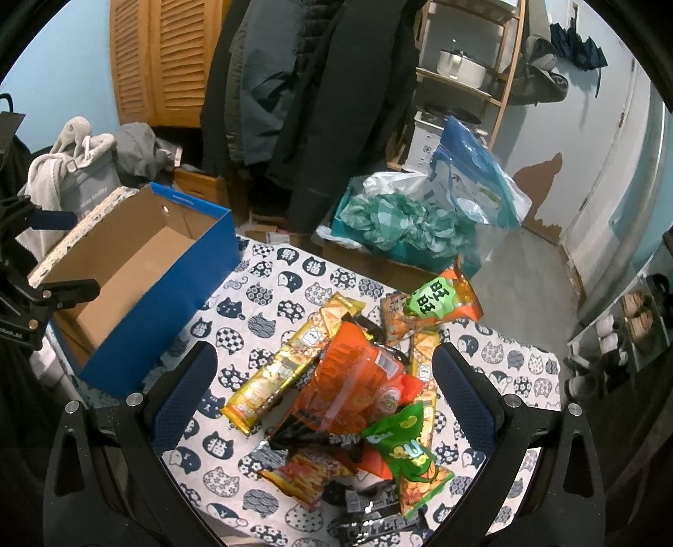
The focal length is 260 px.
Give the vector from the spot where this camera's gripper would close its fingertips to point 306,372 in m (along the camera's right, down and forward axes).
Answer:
(-0.025, 0.088, 0.176)

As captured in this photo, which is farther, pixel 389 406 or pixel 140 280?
pixel 140 280

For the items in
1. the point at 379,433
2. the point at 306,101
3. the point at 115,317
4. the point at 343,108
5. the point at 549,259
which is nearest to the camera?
the point at 379,433

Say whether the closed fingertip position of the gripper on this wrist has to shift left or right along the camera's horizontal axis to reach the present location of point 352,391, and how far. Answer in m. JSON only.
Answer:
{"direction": "right", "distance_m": 0.025}

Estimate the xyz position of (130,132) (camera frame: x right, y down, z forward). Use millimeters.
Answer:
(-734, -525, 658)

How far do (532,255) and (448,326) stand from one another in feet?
4.29

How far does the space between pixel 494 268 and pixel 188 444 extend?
130.7cm

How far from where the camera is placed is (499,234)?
38.9 centimetres

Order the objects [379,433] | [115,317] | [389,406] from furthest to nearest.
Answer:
[115,317]
[389,406]
[379,433]

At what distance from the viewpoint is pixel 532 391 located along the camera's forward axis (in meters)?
0.30

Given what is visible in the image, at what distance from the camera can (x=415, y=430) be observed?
22.3 cm

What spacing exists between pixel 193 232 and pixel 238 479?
16.07 inches

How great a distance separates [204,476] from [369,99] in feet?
2.10

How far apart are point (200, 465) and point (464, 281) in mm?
385

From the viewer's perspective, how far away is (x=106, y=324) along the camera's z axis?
31.8 cm

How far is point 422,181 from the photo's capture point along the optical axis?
61.1cm

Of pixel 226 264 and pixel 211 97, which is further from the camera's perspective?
pixel 211 97

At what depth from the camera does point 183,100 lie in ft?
2.15

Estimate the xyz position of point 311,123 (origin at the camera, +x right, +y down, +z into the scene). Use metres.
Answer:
(-0.028, -0.296, 0.456)

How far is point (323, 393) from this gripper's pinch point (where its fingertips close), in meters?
0.14

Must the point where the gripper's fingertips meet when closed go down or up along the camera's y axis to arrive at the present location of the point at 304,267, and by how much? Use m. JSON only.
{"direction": "up", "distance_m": 0.044}

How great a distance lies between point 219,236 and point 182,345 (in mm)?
165

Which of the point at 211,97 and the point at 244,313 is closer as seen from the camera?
the point at 244,313

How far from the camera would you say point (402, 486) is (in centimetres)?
19.9

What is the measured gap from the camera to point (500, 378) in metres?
0.33

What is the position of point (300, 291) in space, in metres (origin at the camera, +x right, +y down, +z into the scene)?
(-0.041, 0.030, 0.406)

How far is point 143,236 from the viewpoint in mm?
430
